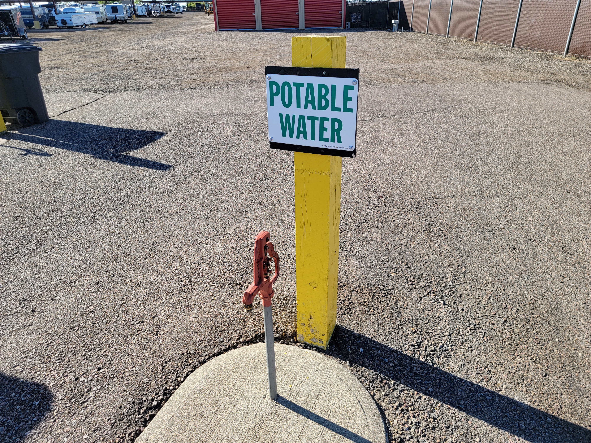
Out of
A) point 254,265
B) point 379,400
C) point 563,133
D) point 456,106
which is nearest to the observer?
point 254,265

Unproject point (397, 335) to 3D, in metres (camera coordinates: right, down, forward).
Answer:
(0.73, 0.82, 2.90)

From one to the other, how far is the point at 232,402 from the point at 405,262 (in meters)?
2.05

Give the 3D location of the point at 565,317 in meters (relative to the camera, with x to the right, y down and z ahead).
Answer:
(2.05, 0.73, 3.06)

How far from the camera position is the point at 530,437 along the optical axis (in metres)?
2.19

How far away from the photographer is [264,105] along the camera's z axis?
9.27 m

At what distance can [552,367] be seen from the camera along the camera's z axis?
2627 millimetres

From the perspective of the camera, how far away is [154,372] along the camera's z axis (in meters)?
2.64

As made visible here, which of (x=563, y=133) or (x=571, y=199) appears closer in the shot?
(x=571, y=199)

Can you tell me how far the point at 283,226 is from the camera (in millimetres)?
4359

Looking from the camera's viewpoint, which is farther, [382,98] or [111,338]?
[382,98]

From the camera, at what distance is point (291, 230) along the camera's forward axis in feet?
14.0

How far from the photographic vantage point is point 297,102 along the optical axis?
217cm

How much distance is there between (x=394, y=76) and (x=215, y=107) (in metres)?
5.97

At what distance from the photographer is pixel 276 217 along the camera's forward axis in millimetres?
4539

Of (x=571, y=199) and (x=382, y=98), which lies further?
(x=382, y=98)

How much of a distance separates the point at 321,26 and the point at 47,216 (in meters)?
33.4

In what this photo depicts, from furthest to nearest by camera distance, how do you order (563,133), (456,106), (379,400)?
(456,106) > (563,133) > (379,400)

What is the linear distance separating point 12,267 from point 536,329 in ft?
14.8

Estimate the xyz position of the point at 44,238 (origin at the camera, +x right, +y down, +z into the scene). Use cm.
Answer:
(-264, 18, 423)

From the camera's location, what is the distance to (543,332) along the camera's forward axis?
2.91m

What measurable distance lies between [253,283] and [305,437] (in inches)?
35.0

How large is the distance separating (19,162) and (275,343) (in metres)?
5.59
